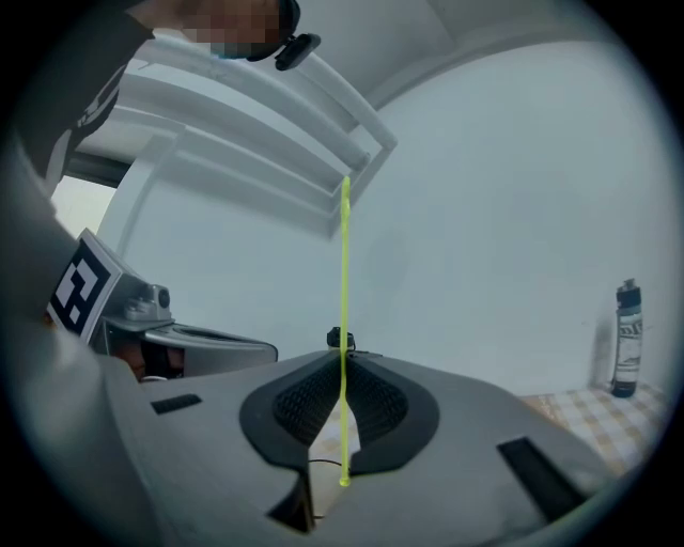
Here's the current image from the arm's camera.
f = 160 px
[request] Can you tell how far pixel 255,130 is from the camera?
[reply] 66.1 centimetres
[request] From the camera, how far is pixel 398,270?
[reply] 62.8 centimetres
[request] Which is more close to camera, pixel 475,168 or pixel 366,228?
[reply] pixel 475,168
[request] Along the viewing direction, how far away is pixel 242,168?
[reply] 66.9 centimetres
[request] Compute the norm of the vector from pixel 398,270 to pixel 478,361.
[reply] 42.3 centimetres
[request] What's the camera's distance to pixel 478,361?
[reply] 35.8 centimetres
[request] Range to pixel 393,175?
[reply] 72.6 centimetres
